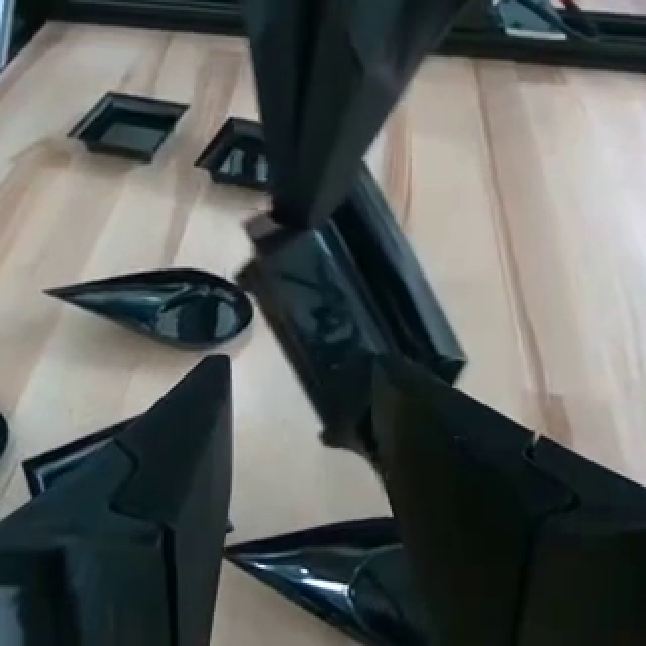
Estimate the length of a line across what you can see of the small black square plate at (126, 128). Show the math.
Actual size ≈ 5.9 cm
Edge pixels: (83, 118), (168, 134)
Size in the image = √((168 − 83)² + (134 − 118)²) = 86 px
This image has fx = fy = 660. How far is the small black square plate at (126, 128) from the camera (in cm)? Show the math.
Depth = focal length × actual size ÷ size in the image = 660 × 5.9 ÷ 86 = 45.3 cm
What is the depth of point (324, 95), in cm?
13.4
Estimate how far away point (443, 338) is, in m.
0.16
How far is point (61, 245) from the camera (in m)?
0.37
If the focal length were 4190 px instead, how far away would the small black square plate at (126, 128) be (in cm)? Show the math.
Depth = focal length × actual size ÷ size in the image = 4190 × 5.9 ÷ 86 = 287.5 cm
